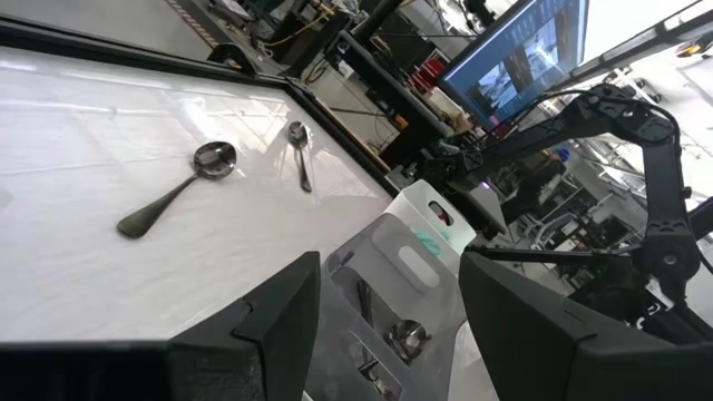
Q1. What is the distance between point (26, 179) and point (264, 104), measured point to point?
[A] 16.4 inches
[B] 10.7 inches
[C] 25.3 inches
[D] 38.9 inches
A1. A

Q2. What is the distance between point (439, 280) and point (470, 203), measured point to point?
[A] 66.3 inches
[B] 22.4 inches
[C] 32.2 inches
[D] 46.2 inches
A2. C

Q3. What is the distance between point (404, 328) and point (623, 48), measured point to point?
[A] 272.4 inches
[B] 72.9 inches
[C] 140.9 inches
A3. C

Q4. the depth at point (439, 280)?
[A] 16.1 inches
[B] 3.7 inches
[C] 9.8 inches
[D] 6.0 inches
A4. A

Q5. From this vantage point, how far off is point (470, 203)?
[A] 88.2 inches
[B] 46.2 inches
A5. B

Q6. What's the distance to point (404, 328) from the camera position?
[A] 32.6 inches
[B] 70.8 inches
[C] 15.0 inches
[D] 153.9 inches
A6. C

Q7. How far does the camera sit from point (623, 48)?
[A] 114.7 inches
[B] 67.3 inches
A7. A

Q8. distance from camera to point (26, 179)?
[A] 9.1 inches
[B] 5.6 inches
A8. A

